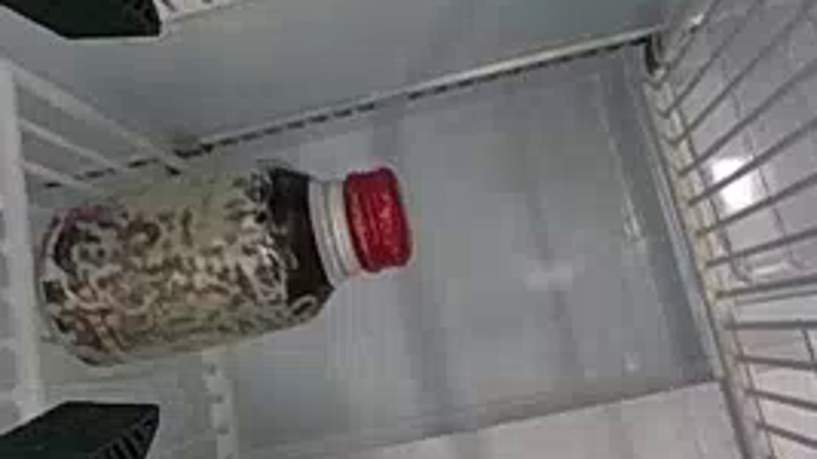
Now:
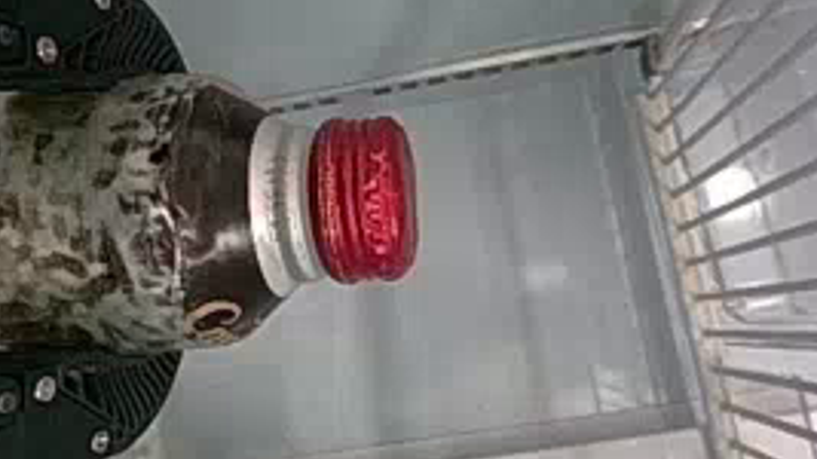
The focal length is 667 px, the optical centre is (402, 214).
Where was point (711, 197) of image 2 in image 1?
[715, 171]
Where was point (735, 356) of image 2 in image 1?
[746, 312]
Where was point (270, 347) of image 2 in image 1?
[324, 333]
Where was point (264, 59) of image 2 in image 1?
[315, 72]
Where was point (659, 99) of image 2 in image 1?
[664, 89]
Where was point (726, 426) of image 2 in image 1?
[743, 377]
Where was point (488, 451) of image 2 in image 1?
[528, 415]
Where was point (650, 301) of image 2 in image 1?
[666, 271]
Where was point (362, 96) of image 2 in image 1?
[397, 101]
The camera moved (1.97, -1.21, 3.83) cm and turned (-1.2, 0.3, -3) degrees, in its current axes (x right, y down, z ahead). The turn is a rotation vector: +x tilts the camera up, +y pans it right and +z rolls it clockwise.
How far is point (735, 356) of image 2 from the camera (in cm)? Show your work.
Same point in image 1: (746, 312)
Lens distortion: small
Without the rotation = (746, 312) rotated by (1.2, -0.3, 3) degrees = (735, 315)
Disparity in y = 315 - 356 = -41 px
Pixels from centre = 315 - 214 = 101 px
Depth = (focal length * move down - pixels from centre * move ahead) / disparity = (667 * (-1.21) - 101 * 3.83) / (-41) = (-807.07 - 386.83) / (-41) = -1193.9 / (-41) = 29.1 cm
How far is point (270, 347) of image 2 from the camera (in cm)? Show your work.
Same point in image 1: (324, 333)
Lens distortion: small
Without the rotation = (324, 333) rotated by (1.2, -0.3, 3) degrees = (315, 314)
Disparity in x = 315 - 270 = 45 px
Pixels from centre = 315 - 402 = -87 px
Depth = (focal length * move right - pixels from centre * move ahead) / disparity = (667 * 1.97 - (-87) * 3.83) / 45 = (1313.99 - (-333.21)) / 45 = 1647.2 / 45 = 36.6 cm
